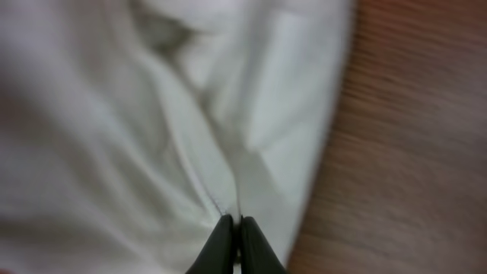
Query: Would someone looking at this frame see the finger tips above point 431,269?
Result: yes
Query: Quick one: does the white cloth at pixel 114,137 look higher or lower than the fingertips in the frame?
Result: higher
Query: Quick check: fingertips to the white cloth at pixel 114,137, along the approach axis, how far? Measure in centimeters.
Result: 5.8
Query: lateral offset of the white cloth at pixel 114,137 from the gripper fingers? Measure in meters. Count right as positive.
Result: -0.074
